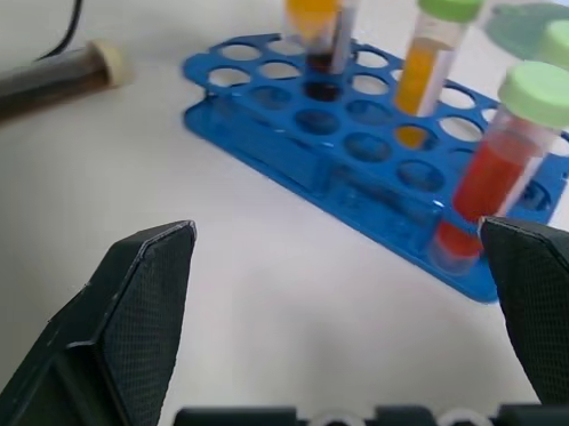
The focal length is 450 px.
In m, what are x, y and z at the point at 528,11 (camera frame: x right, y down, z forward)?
(0.306, -0.252, 0.562)

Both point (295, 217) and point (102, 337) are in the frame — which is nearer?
point (102, 337)

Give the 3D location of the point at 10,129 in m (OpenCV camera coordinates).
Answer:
(-0.176, -0.054, 0.297)

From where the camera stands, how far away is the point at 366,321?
0.740 ft

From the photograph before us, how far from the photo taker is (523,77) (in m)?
0.183

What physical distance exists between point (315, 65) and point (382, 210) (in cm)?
11.0

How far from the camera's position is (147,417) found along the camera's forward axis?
0.073m

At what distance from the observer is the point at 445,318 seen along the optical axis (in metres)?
0.233

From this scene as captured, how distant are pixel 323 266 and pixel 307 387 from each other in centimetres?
7.1

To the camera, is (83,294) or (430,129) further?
(430,129)

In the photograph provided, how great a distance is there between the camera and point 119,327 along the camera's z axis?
0.214 ft

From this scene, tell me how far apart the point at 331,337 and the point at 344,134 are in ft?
0.380

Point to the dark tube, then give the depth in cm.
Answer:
(41, 80), 30.5 cm

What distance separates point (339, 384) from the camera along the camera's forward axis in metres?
0.200

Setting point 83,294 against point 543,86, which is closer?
point 83,294

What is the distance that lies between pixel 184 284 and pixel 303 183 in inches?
7.53

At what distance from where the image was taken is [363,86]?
12.65 inches

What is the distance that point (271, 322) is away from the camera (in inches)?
8.60
